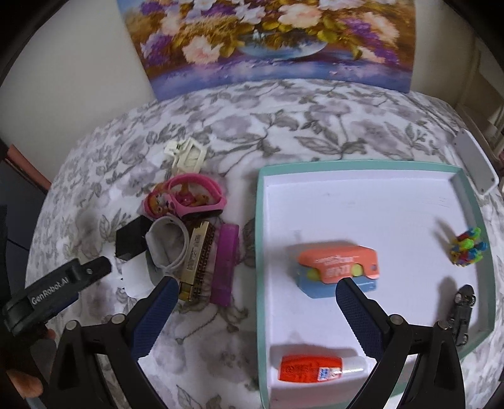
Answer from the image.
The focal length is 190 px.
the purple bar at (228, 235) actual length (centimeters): 8.1
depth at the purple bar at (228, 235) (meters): 0.191
